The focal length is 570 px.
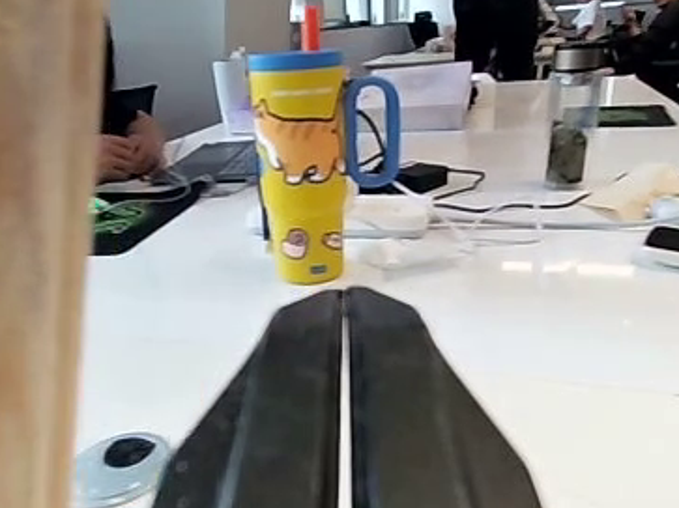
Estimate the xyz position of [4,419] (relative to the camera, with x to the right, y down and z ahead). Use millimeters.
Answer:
(-40, 20, 65)

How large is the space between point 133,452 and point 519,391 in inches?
8.50

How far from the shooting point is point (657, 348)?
0.359 metres

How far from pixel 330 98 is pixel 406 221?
160 mm

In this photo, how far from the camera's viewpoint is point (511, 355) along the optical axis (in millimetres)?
359

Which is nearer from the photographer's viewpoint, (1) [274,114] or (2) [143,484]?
(2) [143,484]

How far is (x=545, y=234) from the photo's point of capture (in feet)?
1.778

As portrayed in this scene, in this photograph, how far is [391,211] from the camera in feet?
1.823

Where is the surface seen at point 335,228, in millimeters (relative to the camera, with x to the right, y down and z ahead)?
(-3, -20, 461)

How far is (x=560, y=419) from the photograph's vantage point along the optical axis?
0.301m

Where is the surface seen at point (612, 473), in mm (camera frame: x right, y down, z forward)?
(128, 103, 264)

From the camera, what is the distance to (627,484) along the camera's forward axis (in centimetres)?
25.8

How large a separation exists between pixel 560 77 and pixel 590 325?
15.39 inches

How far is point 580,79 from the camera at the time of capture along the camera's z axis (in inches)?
25.99

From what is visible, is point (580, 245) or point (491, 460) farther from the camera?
point (580, 245)

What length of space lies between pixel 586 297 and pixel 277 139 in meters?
0.259

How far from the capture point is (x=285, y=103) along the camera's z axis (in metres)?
0.424

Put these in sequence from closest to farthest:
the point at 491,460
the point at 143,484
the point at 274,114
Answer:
the point at 491,460, the point at 143,484, the point at 274,114

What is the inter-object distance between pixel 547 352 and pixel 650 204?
0.975 feet

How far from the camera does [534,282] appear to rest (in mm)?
453

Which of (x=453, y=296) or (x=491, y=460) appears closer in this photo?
(x=491, y=460)

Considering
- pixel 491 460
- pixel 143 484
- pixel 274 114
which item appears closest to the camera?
pixel 491 460

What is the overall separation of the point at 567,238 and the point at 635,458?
0.293 m
